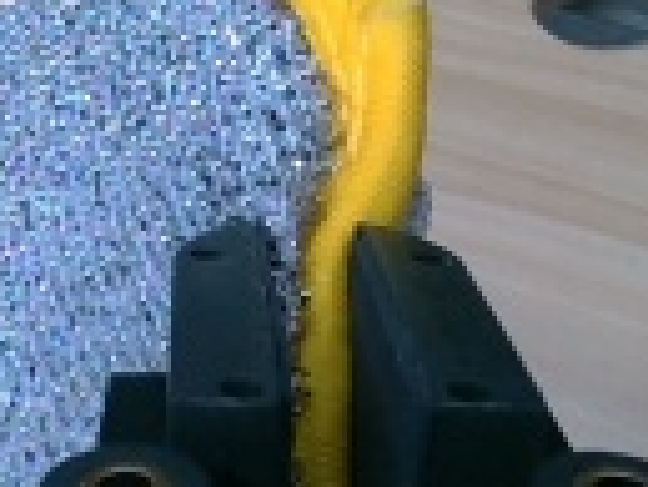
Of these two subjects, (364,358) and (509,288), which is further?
(509,288)

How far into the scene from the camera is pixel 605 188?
1.048 ft

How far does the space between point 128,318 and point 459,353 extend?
1.74 inches

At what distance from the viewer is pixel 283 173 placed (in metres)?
0.11

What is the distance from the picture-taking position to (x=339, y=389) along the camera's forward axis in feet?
0.33

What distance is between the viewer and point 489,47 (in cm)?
36.3

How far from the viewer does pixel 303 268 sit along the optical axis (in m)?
0.11

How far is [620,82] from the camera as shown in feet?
1.13

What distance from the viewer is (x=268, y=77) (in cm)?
12.0

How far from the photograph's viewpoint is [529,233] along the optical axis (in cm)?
31.3

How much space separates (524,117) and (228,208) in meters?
0.24

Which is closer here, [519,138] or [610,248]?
[610,248]

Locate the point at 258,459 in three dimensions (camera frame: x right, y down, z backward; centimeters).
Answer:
(-0.5, 1.5, -7.7)

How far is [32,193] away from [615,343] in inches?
7.61

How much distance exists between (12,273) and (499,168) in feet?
0.73

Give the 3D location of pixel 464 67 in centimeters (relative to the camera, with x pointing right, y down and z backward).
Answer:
(4.4, -5.6, -36.0)

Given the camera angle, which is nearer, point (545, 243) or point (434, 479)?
point (434, 479)
